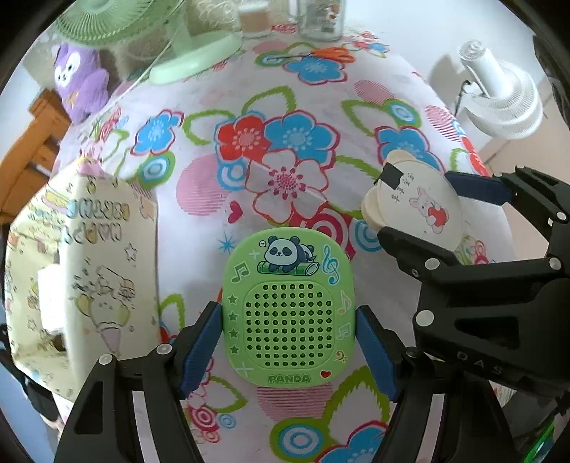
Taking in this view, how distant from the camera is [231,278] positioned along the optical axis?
0.384ft

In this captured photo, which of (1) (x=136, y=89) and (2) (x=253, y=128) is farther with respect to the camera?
(1) (x=136, y=89)

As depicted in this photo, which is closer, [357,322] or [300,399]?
[357,322]

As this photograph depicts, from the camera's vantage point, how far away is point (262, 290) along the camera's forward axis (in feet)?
0.38

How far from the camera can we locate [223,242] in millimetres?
168

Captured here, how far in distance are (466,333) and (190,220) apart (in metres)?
0.20

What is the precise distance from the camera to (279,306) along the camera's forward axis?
11.3cm

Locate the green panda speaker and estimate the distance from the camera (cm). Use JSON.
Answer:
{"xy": [288, 307], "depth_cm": 11.2}

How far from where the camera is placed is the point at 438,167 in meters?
0.17

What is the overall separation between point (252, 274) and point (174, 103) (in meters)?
0.26

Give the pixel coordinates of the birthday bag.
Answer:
(89, 270)

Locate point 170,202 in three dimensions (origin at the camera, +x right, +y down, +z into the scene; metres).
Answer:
(-0.108, -0.043, 0.179)

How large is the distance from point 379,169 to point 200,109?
0.692 ft

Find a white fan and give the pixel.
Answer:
(499, 95)

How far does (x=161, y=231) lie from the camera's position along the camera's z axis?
17.2 cm

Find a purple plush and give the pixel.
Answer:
[80,80]

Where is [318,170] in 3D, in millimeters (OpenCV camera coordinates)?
(27, -67, 178)

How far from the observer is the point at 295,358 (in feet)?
0.35

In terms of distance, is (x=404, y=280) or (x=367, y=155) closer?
(x=404, y=280)

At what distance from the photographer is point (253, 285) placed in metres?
0.12

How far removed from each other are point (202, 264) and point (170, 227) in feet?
0.16
